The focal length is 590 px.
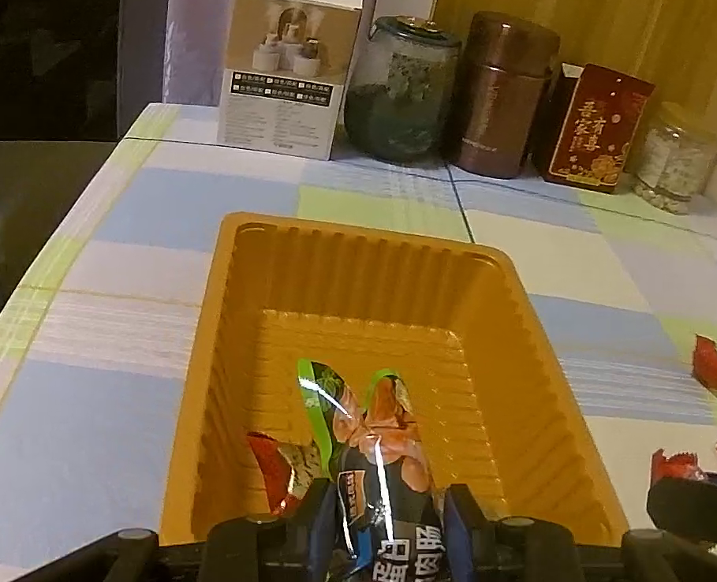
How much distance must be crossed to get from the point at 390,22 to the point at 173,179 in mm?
302

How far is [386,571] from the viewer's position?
12.6cm

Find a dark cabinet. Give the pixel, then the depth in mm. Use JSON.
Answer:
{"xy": [46, 19], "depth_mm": 707}

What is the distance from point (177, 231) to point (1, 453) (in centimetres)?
26.0

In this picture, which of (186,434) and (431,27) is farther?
(431,27)

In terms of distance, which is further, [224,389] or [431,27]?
[431,27]

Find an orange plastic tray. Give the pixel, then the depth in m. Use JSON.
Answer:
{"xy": [504, 295], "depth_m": 0.411}

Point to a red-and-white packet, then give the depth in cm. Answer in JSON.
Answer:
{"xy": [279, 468], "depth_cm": 29.0}

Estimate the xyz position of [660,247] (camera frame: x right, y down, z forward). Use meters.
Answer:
(0.368, -0.061, 0.656)

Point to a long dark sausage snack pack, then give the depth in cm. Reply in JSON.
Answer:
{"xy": [382, 484], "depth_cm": 14.5}

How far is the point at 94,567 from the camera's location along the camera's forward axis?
8.0 centimetres

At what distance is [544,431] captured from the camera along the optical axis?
1.054 ft

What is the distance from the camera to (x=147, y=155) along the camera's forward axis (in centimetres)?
61.1

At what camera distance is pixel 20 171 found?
33.37 inches

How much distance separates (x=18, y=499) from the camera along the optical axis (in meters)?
0.270

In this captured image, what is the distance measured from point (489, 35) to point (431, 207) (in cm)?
22.7

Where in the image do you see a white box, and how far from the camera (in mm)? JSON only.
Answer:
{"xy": [291, 66], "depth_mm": 602}

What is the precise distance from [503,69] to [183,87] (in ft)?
3.947

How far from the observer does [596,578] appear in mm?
86

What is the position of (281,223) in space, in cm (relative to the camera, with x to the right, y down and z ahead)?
(-5.4, -4.8, 41.4)

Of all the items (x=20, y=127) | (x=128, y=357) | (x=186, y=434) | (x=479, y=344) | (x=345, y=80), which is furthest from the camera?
(x=20, y=127)

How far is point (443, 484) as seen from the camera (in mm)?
335
